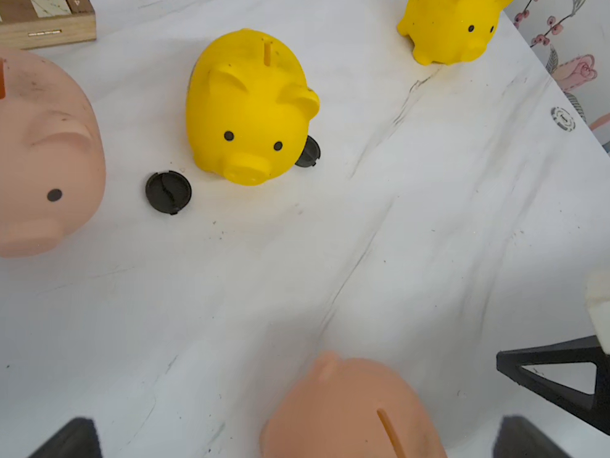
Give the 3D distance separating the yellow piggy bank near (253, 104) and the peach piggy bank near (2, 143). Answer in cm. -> roughly 15 centimetres
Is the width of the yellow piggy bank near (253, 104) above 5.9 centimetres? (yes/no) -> yes
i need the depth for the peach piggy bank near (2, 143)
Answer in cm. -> roughly 21 centimetres
